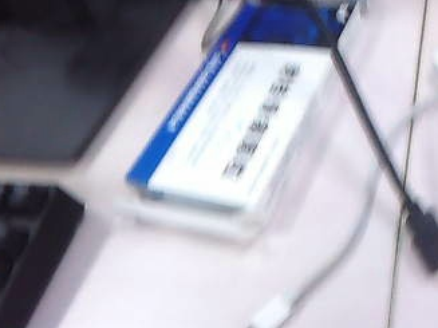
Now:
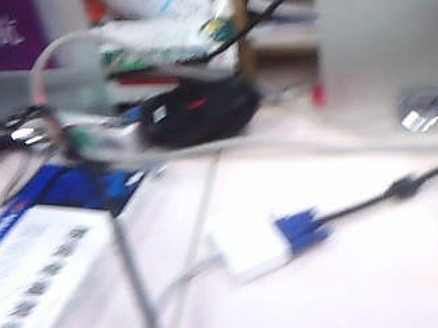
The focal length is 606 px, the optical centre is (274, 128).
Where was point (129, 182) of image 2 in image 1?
[338, 16]
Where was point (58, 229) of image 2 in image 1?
[268, 67]
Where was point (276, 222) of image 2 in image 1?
out of view
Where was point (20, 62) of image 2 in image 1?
out of view
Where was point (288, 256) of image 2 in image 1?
out of view
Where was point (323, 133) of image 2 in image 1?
out of view
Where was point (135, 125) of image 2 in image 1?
out of view
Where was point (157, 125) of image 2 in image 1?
out of view
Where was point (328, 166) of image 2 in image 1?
out of view
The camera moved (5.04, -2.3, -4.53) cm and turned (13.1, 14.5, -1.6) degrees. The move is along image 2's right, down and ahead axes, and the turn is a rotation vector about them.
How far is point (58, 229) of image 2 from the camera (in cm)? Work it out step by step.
In image 1: (268, 67)
Lens distortion: small
Corrected for the turn = (268, 67) rotated by (-13.1, -14.5, 1.6) degrees = (110, 205)
Parallax in x = 110 - 58 = 52 px
Pixels from centre = 110 - 274 = -164 px
Depth = (focal length × move right - pixels from centre × move ahead) / parallax = (606 × 5.04 - (-164) × (-4.53)) / 52 = (3054.24 - 742.92) / 52 = 2311.32 / 52 = 44.4 cm
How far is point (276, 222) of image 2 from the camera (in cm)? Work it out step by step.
In image 1: out of view, so can't triangulate
Estimated depth ≈ 44.7 cm
